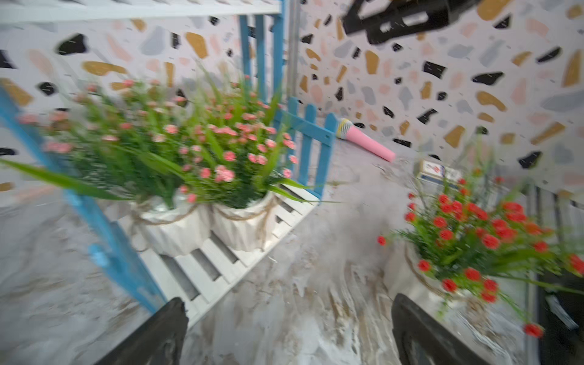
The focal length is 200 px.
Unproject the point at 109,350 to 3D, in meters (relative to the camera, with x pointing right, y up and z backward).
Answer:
(-0.201, -0.168, -0.228)

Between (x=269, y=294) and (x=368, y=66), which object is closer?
(x=269, y=294)

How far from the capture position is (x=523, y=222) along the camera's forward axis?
0.18 metres

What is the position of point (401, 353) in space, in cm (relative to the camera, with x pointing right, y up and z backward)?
(4.8, -6.5, -8.6)

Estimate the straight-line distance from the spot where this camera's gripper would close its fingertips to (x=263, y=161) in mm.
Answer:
138

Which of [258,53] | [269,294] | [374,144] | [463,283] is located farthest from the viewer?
[374,144]

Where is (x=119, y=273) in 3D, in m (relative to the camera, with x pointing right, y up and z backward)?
(-0.116, -0.054, -0.140)

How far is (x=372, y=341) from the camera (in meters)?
0.25

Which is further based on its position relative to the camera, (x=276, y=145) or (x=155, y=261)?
(x=155, y=261)

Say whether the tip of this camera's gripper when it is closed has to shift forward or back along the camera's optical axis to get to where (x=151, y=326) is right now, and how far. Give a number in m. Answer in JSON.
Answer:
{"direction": "back", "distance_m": 0.023}

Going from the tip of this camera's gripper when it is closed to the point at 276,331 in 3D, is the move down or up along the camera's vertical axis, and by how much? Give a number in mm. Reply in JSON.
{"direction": "down", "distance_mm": 111}

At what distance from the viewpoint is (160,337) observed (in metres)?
0.07

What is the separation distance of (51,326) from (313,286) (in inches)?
12.63

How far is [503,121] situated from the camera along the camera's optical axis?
1.547 feet

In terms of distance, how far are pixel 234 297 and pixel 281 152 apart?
0.19 metres

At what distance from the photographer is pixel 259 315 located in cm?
26.0

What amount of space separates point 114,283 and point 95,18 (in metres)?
0.29

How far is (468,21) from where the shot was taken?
0.43 m

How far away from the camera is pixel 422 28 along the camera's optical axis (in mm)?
224

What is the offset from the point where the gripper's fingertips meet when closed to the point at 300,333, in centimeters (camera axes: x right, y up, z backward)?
(1.5, -11.3, -15.3)

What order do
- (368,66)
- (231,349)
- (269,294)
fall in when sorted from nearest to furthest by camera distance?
(231,349)
(269,294)
(368,66)

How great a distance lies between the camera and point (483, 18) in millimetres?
417

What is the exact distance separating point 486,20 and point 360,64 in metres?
0.26

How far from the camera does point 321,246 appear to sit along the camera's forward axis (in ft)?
1.09

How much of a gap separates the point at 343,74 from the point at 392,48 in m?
0.14

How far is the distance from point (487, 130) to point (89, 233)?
84.3 centimetres

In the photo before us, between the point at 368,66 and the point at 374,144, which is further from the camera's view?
the point at 368,66
